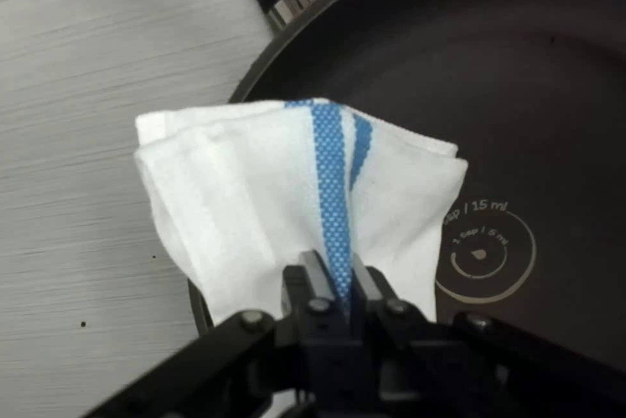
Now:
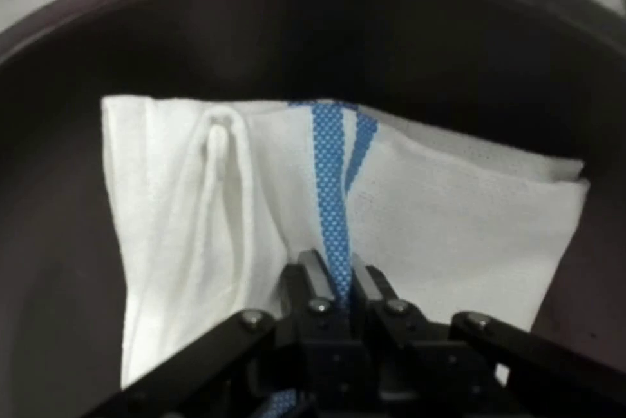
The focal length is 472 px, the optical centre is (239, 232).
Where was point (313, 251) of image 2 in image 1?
moved
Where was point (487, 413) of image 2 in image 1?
on the gripper
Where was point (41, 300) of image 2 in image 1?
hidden
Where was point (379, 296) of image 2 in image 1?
on the gripper
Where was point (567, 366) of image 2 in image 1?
on the gripper
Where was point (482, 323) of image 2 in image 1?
on the gripper
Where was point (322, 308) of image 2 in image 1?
on the gripper
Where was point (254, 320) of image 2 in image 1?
on the gripper
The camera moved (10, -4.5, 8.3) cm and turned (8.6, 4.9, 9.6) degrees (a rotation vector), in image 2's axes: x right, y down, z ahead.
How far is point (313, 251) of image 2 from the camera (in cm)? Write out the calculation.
In image 1: it moved, so can't triangulate
Estimated depth ≈ 16.8 cm
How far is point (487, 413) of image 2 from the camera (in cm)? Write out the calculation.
In image 1: it moves with the camera, so can't triangulate
Estimated depth ≈ 8.4 cm
